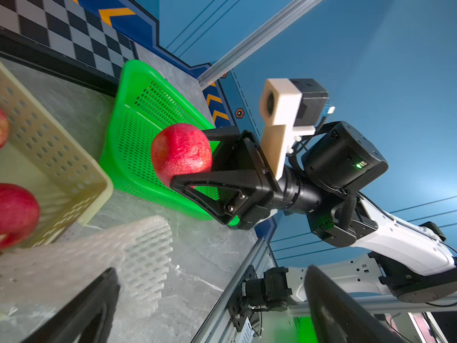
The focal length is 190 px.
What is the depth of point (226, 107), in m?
0.898
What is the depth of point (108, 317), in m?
0.084
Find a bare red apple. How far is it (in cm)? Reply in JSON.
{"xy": [181, 152], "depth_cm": 17.1}
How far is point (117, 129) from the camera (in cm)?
27.9
